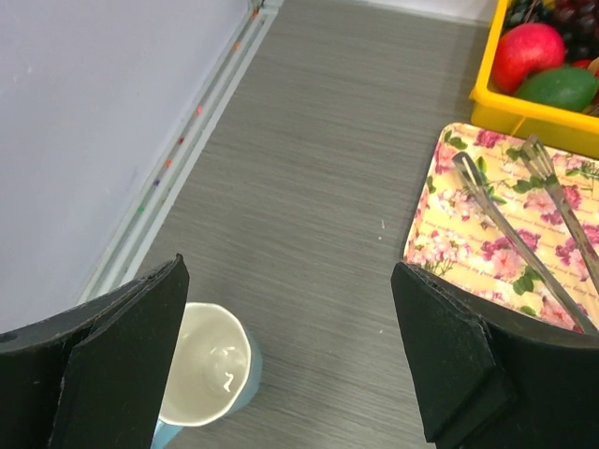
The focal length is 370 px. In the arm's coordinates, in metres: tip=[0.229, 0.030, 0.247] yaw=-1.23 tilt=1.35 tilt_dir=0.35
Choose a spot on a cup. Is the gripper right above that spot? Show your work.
Cup: pixel (215, 373)
Spot straight below the gripper: (305, 354)
Error right in the picture: about -0.086 m
Error up in the picture: about -0.017 m
Picture right, in the arm's axes = (cos(yaw), sin(yaw)) = (cos(-1.23), sin(-1.23)) = (0.334, -0.942)
Picture up, in the arm's axes = (-sin(yaw), cos(yaw)) = (0.942, 0.334)
Move = error right * picture right + error up * picture up = -0.086 * (0.334, -0.942) + (-0.017) * (0.942, 0.334) = (-0.045, 0.075) m
New position = tip + move = (0.229, 0.030) + (-0.045, 0.075) = (0.184, 0.105) m
Distance to move = sqrt((-0.045)^2 + 0.075^2) = 0.087 m
Lined up (within 0.02 m)? 0.087 >= 0.02, so no
